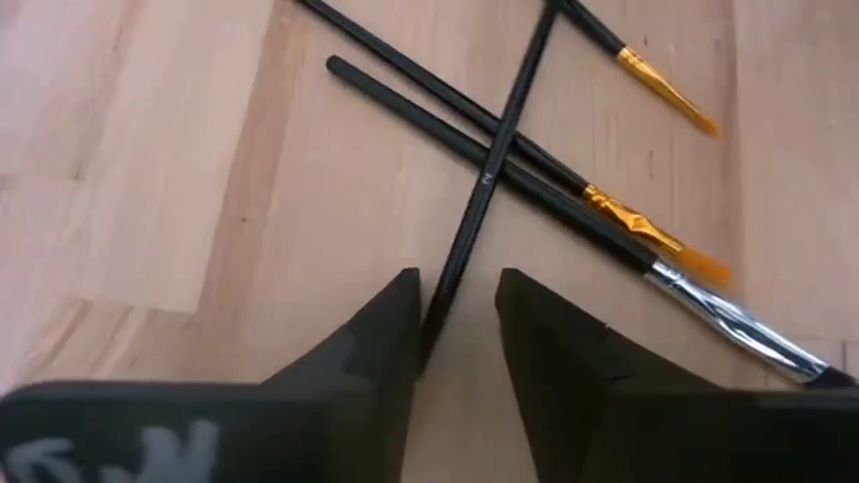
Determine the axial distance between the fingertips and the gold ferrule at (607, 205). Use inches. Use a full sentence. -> The fingertips would draw even with the gold ferrule at (607, 205) after a forward move of 0.5 in.
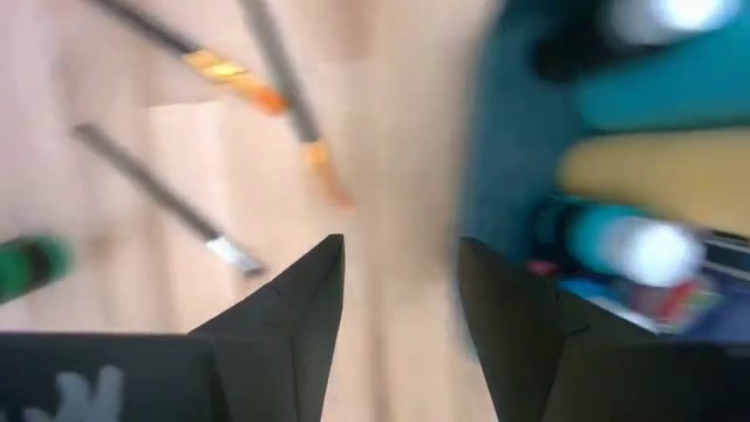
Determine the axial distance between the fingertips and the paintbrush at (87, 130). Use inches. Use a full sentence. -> The fingertips would draw even with the paintbrush at (87, 130) after a forward move of 5.4 in.
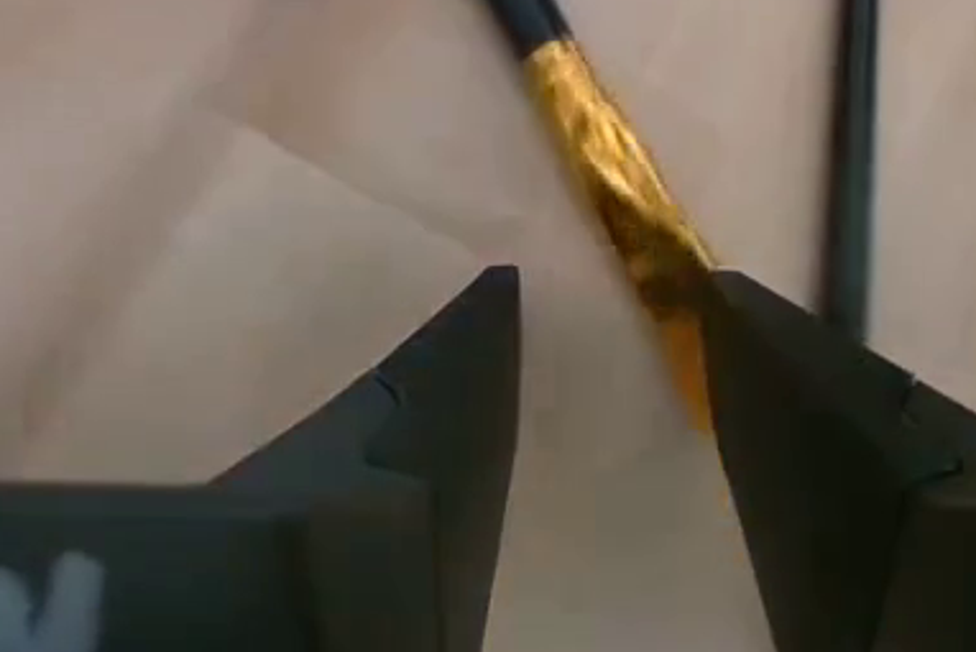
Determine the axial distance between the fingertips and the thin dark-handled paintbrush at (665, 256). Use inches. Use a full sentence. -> The fingertips would draw even with the thin dark-handled paintbrush at (665, 256) after a forward move of 0.4 in.
